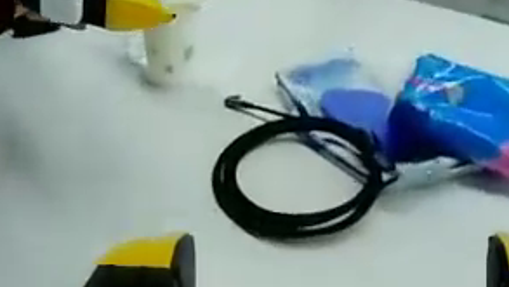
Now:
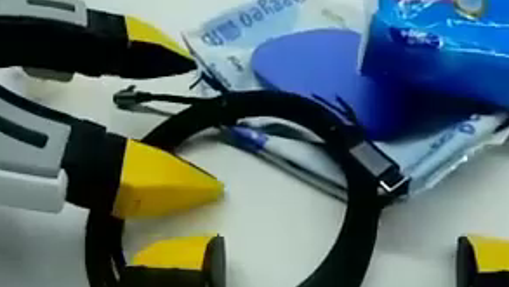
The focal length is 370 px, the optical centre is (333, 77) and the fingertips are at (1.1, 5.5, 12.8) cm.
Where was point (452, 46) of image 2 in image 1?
[437, 116]
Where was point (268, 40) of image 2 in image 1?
[332, 89]
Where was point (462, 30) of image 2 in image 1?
[446, 109]
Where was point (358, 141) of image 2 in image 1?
[378, 153]
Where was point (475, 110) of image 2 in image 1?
[443, 153]
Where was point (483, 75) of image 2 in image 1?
[451, 135]
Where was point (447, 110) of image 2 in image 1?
[429, 150]
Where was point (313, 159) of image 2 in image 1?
[352, 159]
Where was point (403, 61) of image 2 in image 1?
[410, 119]
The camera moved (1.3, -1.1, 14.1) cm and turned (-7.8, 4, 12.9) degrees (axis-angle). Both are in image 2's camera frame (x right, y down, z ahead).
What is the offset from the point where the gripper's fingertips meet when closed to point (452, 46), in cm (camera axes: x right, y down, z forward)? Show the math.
Match in image 1: (437, 116)
Lens distortion: small
Without the rotation = (437, 116) rotated by (7.8, -4, -12.9) degrees = (410, 45)
Disparity in x = 410 - 452 = -42 px
Pixels from centre = 410 - 333 = 77 px
Depth = (focal length * move right - pixels from centre * move ahead) / disparity = (370 * 1.3 - 77 * 14.1) / (-42) = (481 - 1085.7) / (-42) = -604.7 / (-42) = 14.4 cm
Right of the camera: about 4.8 cm
Down from the camera: about -1.3 cm
Offset = (right, down, depth) - fingertips = (4.8, -1.3, 14.4) - (1.1, 5.5, 12.8) = (3.7, -6.8, 1.6) cm
Between the fingers? no
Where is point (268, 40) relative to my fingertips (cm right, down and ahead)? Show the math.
Match in image 1: (332, 89)
Lens distortion: small
Without the rotation = (332, 89) rotated by (7.8, -4, -12.9) degrees = (303, 42)
Disparity in x = 303 - 268 = 35 px
Pixels from centre = 303 - 333 = -30 px
Depth = (focal length * move right - pixels from centre * move ahead) / disparity = (370 * 1.3 - (-30) * 14.1) / 35 = (481 - (-423)) / 35 = 904 / 35 = 25.8 cm
Right of the camera = (x - centre x) * depth / focal length = (268 - 333) * 25.8 / 370 = -4.5 cm
Down from the camera = (y - centre y) * depth / focal length = (40 - 77) * 25.8 / 370 = -2.6 cm
Offset = (right, down, depth) - fingertips = (-4.5, -2.6, 25.8) - (1.1, 5.5, 12.8) = (-5.6, -8.1, 13.0) cm
Between the fingers? no
